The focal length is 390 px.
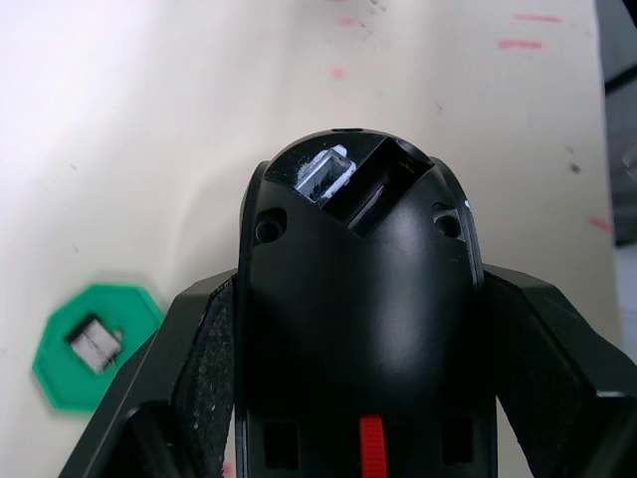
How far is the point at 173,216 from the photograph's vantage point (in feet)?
0.508

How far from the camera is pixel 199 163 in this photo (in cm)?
16.4

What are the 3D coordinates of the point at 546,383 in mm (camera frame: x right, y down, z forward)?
(38, 23, 63)

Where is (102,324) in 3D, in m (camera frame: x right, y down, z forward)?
(-0.073, 0.029, 0.134)

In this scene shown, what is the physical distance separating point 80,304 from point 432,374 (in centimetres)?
12.3

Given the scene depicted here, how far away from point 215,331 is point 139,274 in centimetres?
8.5

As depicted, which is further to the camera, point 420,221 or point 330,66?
point 330,66

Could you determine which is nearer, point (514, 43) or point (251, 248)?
point (251, 248)

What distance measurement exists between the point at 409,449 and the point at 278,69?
0.166 metres

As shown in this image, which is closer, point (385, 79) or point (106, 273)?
point (106, 273)

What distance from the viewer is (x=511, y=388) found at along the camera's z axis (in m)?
0.076

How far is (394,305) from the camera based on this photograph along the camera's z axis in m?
0.081

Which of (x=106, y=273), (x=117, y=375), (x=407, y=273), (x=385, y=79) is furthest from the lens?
(x=385, y=79)

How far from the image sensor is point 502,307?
8.0 cm

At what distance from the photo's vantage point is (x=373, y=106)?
0.563 feet

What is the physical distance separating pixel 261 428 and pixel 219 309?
25 millimetres

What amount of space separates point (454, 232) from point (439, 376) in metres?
0.033

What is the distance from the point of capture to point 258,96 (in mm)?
177

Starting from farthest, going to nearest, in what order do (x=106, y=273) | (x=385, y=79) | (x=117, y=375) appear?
1. (x=385, y=79)
2. (x=106, y=273)
3. (x=117, y=375)

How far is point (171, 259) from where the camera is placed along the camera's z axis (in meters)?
0.147

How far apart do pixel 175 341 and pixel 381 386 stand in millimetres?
39

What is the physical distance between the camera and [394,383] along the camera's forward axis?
7.6cm

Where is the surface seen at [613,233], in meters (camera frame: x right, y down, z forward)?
(0.113, -0.002, 0.146)
